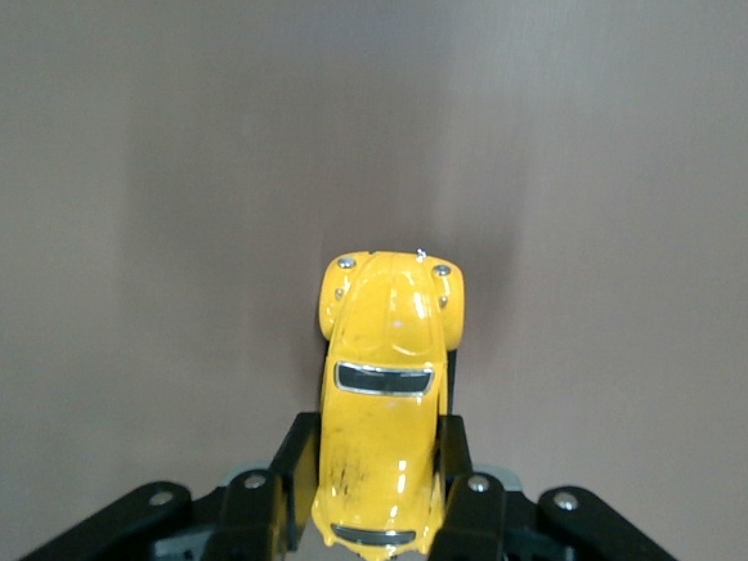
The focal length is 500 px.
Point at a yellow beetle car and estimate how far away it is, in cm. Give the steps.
Location: (390, 312)
Opposite edges: (321, 404), (449, 408)
Size in the image = sqrt((449 - 321)^2 + (408 - 404)^2) = 128 px
Physical size ≈ 3.8 cm
Depth = focal length * physical size / size in the image = 500 * 3.8 / 128 = 14.8 cm
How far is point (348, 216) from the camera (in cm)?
17.8
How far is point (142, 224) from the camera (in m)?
0.177
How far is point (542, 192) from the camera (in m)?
0.179
